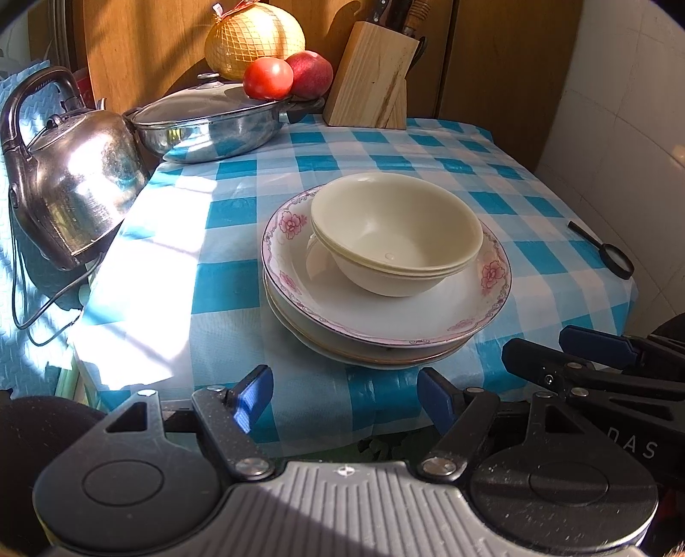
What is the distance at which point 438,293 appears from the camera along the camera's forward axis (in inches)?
8.73

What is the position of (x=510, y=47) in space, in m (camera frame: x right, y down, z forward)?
(0.384, -0.578, 0.491)

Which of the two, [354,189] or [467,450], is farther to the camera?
[354,189]

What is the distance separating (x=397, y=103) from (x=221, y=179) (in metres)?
0.373

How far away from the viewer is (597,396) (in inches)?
3.02

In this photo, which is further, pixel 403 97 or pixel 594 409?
pixel 403 97

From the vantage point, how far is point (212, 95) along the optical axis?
35.7 centimetres

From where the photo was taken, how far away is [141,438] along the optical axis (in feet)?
0.200

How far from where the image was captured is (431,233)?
232mm

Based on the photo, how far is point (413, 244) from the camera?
238mm

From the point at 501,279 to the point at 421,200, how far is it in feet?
0.282

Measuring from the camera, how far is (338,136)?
0.506 meters

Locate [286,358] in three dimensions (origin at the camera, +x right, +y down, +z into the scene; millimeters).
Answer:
(-40, 41, 210)

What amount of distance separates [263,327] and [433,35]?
0.668 meters

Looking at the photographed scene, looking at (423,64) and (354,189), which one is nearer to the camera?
(354,189)

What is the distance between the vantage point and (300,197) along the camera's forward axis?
0.257 metres

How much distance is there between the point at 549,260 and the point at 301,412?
31.9 cm
